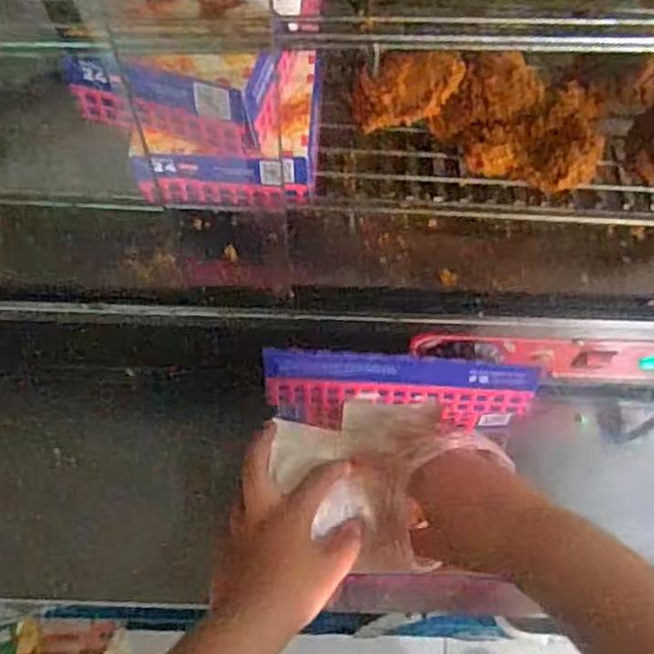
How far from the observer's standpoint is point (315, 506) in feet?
1.653

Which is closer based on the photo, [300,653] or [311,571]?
[311,571]

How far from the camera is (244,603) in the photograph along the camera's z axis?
47.0 cm

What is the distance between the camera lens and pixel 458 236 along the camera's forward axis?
0.527 m

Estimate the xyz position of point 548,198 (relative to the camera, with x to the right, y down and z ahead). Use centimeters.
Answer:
(16.4, -9.5, 54.2)

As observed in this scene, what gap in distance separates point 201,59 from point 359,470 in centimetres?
30.0

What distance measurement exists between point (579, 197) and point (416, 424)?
210mm

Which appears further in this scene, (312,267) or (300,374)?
(312,267)

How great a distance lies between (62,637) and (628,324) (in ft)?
3.014

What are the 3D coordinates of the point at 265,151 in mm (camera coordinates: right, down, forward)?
(-38, -109, 453)

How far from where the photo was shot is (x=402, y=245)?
52.3 centimetres

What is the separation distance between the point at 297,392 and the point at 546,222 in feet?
0.712

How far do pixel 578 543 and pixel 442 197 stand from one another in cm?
25.9

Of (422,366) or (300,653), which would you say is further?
(300,653)

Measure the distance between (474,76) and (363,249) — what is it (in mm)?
136

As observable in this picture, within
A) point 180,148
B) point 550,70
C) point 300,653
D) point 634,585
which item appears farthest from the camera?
point 300,653

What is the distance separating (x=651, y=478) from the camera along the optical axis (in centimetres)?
64.2

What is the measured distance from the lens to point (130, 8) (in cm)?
41.5

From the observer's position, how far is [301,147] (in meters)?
0.453

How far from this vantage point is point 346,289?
1.746 feet

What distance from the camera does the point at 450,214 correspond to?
53.0 cm

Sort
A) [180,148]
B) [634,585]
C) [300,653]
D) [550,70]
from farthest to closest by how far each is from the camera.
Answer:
[300,653], [550,70], [180,148], [634,585]

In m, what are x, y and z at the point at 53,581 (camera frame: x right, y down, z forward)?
(-0.263, 0.245, 0.686)
